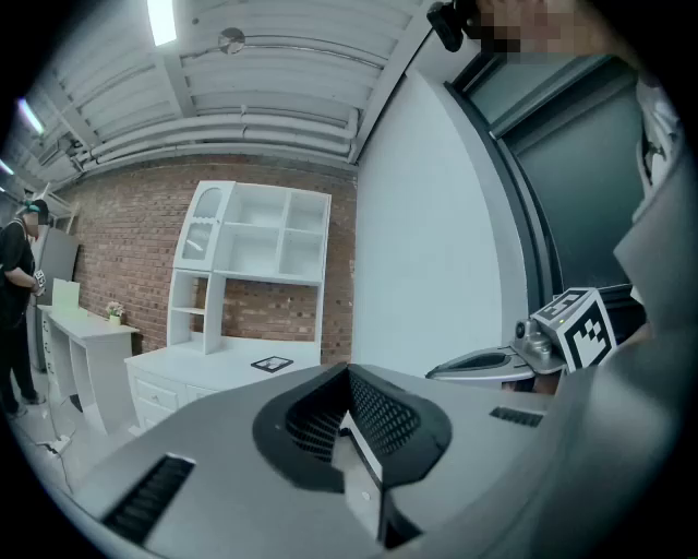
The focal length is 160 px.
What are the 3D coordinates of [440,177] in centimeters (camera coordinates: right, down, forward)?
(37.5, -41.8, 56.3)

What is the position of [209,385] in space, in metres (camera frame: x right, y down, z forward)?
(-0.556, 0.429, 0.474)

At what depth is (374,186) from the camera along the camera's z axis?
3.879ft

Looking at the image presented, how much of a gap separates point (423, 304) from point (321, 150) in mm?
1653

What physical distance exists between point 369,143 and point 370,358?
189.5cm

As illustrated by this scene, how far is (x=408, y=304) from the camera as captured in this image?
72.6 cm

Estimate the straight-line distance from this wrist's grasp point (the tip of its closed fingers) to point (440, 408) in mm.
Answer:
69

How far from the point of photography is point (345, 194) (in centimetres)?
155.5

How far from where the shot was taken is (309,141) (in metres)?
1.203

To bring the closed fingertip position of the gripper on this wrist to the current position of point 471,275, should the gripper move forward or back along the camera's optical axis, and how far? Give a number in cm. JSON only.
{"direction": "forward", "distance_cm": 32.5}

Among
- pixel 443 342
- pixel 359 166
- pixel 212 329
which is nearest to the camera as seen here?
pixel 443 342

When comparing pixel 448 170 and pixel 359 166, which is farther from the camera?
pixel 359 166

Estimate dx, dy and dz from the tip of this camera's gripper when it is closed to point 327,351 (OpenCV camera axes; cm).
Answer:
(-18.2, 54.5, 119.1)

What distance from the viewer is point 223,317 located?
1080 mm

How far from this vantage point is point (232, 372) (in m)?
0.637

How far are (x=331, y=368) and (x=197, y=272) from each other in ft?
3.805

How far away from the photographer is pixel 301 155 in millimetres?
1427

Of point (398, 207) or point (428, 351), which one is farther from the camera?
point (398, 207)

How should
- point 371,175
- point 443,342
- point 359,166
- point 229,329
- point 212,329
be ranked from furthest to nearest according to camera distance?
1. point 359,166
2. point 371,175
3. point 229,329
4. point 212,329
5. point 443,342

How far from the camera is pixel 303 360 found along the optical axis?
0.965 metres

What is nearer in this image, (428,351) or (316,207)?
(428,351)

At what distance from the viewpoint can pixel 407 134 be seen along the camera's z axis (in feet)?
2.524

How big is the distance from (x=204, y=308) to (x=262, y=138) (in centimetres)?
153.2

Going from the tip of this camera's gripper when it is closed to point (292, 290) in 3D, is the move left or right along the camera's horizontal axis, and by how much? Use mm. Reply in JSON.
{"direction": "left", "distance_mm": 457}

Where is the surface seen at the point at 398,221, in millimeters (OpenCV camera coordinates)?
(272, -317, 850)

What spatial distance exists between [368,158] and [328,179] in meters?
0.441

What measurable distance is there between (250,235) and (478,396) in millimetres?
1354
